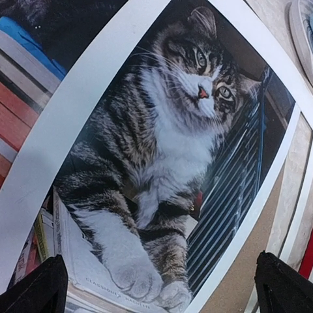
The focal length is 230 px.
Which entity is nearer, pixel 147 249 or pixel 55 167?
pixel 55 167

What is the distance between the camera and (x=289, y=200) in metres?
0.242

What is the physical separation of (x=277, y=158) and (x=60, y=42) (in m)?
0.219

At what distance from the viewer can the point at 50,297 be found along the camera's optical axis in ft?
0.256

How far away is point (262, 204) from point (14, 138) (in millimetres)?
211

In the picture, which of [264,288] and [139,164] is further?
[139,164]

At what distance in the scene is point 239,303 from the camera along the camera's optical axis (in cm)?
19.5

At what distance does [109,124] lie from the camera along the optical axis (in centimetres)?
13.7

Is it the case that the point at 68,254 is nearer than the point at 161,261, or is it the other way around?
the point at 68,254

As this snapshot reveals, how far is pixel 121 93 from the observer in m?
0.140

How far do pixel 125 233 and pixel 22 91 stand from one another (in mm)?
106

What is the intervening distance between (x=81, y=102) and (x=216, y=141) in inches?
4.16

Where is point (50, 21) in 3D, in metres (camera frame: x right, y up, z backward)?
(-0.066, 0.084, -0.116)

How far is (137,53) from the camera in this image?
0.146 m

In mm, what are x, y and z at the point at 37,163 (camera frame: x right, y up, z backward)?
(-66, -4, -116)

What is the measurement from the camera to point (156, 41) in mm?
153

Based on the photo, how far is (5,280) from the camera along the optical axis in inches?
4.03

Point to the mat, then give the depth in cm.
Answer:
(40, 164), 11.7 cm
